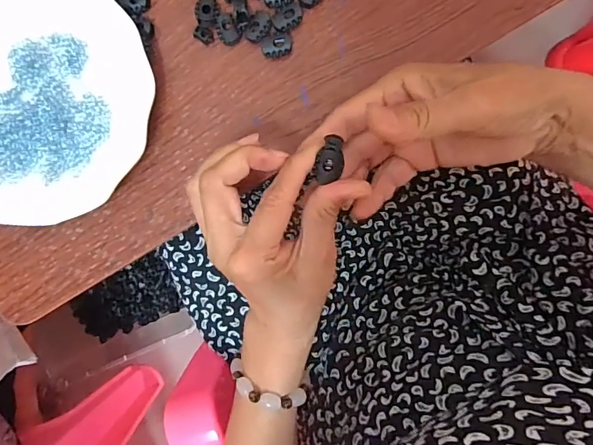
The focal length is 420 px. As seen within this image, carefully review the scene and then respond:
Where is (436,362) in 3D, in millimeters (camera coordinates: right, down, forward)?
(106, 107, 359)

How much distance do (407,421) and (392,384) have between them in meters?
0.033

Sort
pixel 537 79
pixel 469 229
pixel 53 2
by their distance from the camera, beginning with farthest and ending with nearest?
pixel 469 229 → pixel 53 2 → pixel 537 79

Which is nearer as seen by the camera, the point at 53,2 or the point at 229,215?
the point at 229,215

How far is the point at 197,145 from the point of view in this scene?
315 millimetres

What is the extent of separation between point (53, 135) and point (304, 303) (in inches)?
8.86

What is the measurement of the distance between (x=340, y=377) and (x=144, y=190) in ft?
0.786

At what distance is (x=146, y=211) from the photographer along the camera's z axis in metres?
0.316

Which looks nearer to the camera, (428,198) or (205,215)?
(205,215)

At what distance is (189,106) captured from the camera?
1.025 feet

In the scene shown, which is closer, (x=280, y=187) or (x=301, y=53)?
(x=280, y=187)

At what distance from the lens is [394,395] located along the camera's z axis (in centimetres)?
35.5

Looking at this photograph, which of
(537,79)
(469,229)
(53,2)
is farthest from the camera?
(469,229)

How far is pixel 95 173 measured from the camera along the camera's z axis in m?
0.303

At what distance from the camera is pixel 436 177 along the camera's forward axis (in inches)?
17.18

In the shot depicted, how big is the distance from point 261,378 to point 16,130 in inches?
10.26

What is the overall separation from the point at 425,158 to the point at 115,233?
233 mm

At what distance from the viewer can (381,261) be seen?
1.435ft

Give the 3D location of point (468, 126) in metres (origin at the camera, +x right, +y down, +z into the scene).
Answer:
(0.087, -0.050, 0.229)

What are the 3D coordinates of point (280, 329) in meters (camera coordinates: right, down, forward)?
(-0.012, 0.069, 0.282)

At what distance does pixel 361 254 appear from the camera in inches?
18.28

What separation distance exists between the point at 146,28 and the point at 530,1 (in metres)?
0.267

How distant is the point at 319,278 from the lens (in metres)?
0.265
